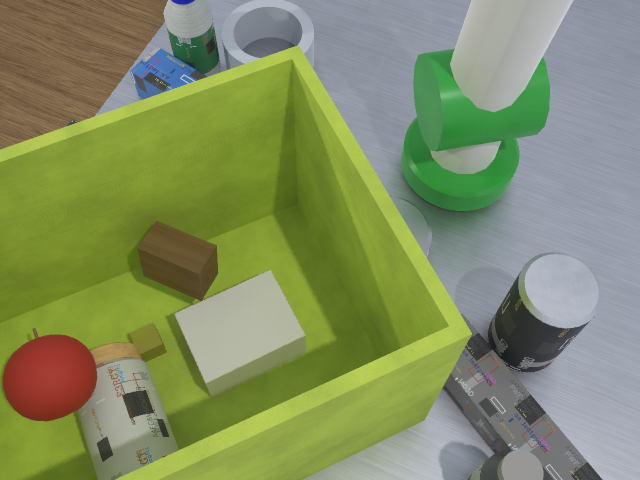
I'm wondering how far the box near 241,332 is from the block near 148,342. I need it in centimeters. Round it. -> 9
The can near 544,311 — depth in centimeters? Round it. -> 56
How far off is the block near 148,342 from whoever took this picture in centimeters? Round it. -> 65
